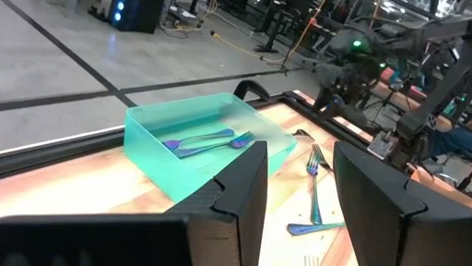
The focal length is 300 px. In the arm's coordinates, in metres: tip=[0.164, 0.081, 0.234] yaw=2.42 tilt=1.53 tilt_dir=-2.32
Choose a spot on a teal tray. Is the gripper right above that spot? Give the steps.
Teal tray: at (179, 119)
Going straight down, the gripper lands: below the image
Error right in the image ≈ -0.085 m
Error up in the image ≈ 0.372 m
Image right, in the arm's axes = (cos(yaw), sin(yaw)) = (cos(2.42), sin(2.42)) = (-0.751, 0.661)
Image up, in the arm's axes = (-sin(yaw), cos(yaw)) = (-0.661, -0.751)
Move = error right × image right + error up × image up = -0.085 × (-0.751, 0.661) + 0.372 × (-0.661, -0.751) = (-0.182, -0.336) m
New position = tip + move = (0.164, 0.081) + (-0.182, -0.336) = (-0.018, -0.255) m
Length of the move = √((-0.182)² + (-0.336)²) = 0.382 m
Lined up (within 0.02 m)? 0.382 ≥ 0.02, so no
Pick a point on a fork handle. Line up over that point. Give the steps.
Fork handle: at (316, 215)
Going straight down, the gripper lands: below the image
Error right in the image ≈ 0.181 m
Error up in the image ≈ 0.282 m
Image right, in the arm's axes = (cos(yaw), sin(yaw)) = (cos(2.42), sin(2.42)) = (-0.751, 0.661)
Image up, in the arm's axes = (-sin(yaw), cos(yaw)) = (-0.661, -0.751)
Move = error right × image right + error up × image up = 0.181 × (-0.751, 0.661) + 0.282 × (-0.661, -0.751) = (-0.322, -0.092) m
New position = tip + move = (0.164, 0.081) + (-0.322, -0.092) = (-0.158, -0.011) m
Length of the move = √((-0.322)² + (-0.092)²) = 0.335 m
Lined up to begin with (within 0.02 m)? 0.335 ≥ 0.02, so no
